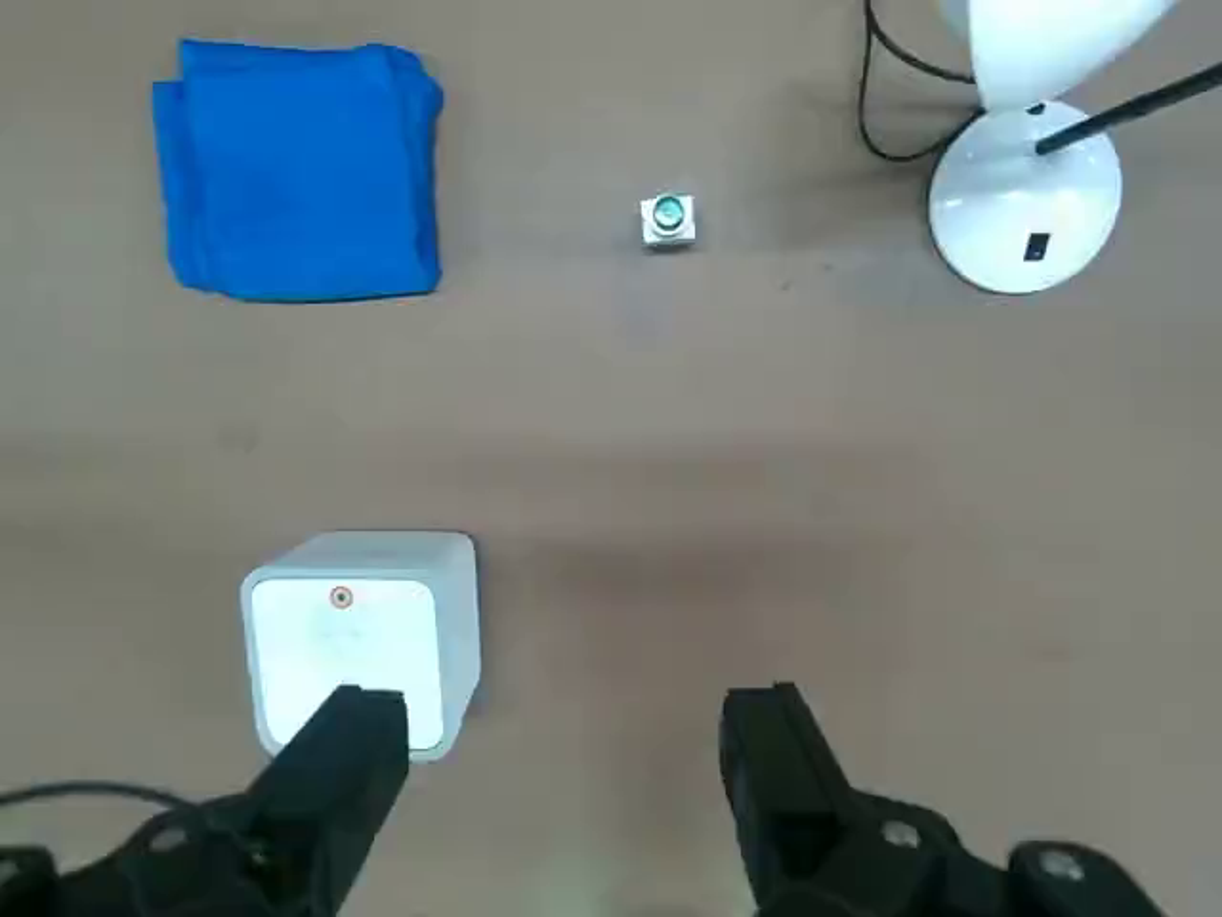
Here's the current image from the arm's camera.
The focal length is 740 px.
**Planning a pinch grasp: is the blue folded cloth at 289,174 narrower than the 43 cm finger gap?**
yep

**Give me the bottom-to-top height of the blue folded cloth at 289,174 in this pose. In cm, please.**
3.4 cm

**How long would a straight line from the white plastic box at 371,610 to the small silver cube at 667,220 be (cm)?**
34.0 cm

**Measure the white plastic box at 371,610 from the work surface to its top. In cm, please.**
12.3 cm

